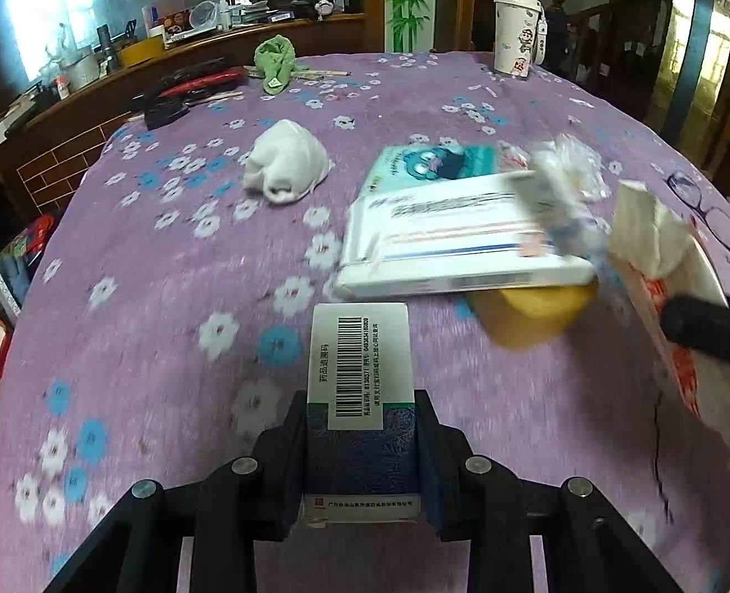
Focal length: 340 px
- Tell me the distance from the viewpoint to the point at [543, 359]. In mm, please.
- Around 154 mm.
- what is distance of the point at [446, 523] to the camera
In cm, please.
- 6.2 cm.
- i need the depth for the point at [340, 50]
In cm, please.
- Maybe 68.4 cm.
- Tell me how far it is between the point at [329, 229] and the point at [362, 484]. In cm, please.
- Approximately 16.3 cm.
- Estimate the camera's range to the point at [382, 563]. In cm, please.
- 9.9 cm, roughly.
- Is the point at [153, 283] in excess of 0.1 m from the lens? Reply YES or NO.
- YES
